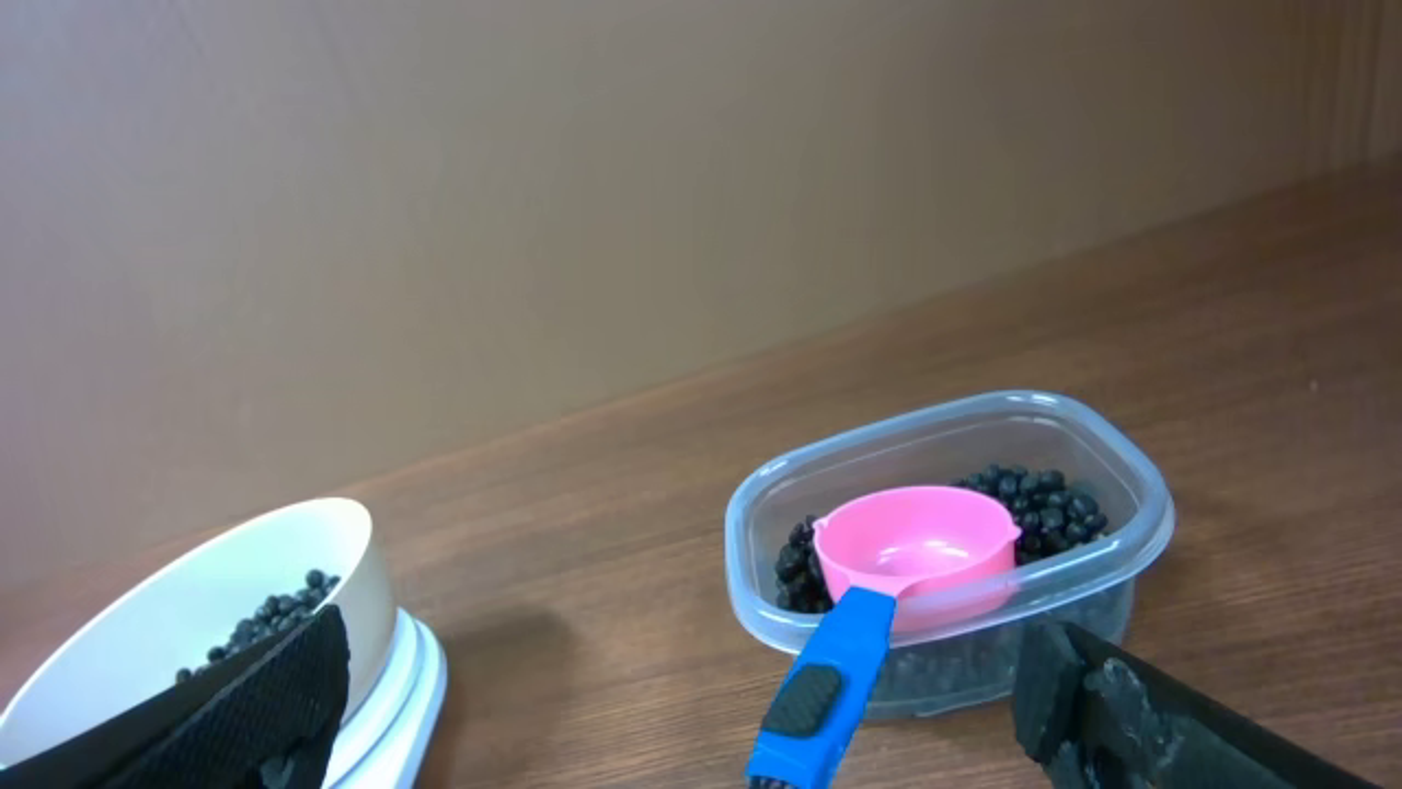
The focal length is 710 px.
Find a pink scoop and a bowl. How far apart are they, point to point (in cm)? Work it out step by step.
Pink scoop: at (912, 540), depth ≈ 29.8 cm
Bowl: at (154, 634), depth ≈ 37.7 cm
Offset across the image ≈ 38.7 cm
Depth offset = 37.7 − 29.8 = 7.9 cm
Straight-line distance = √(offset across the image² + depth offset²) = √(38.7² + 7.9²) = 39.5 cm
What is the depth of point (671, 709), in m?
0.323
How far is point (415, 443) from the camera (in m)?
0.668
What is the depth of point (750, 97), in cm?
53.9
